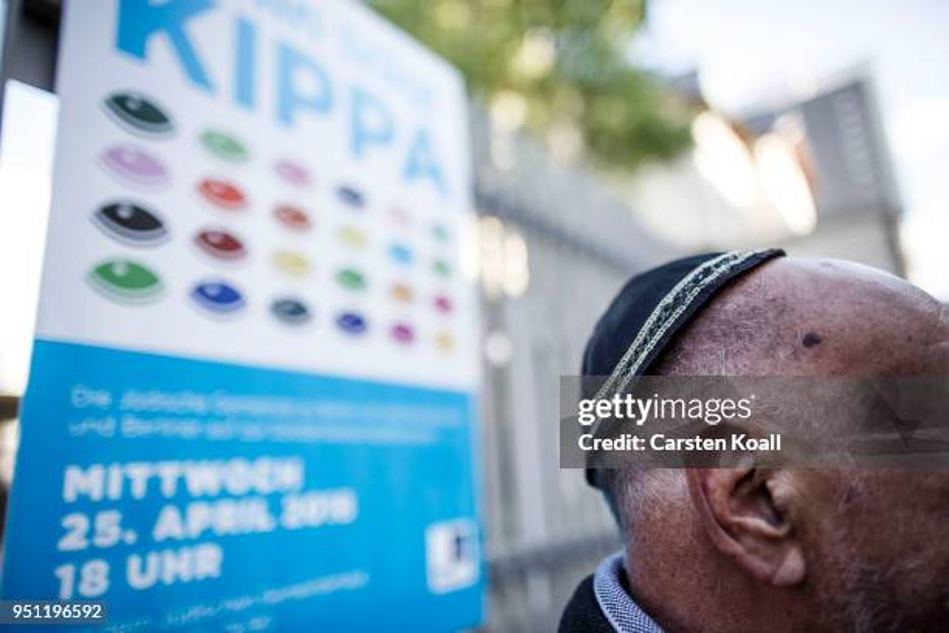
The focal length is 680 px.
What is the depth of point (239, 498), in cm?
46.2
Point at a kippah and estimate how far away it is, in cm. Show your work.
Location: (656, 314)
Edge pixels: (588, 376), (777, 249)
Span in the image = sqrt((777 - 588)^2 + (376 - 249)^2) = 228 px
Actual span ≈ 11.5 cm
Distance from the camera = focal length * actual span / span in the image = 680 * 11.5 / 228 = 34.3 cm
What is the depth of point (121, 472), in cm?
41.0
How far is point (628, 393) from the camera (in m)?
0.33
